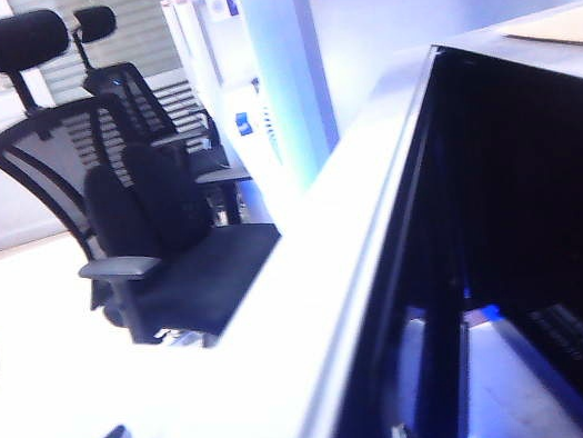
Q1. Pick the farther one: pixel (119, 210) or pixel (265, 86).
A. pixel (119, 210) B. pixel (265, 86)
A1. A

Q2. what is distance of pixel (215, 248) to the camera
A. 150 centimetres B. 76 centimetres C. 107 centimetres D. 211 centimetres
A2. A

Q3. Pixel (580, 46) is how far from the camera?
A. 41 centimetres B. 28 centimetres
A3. B

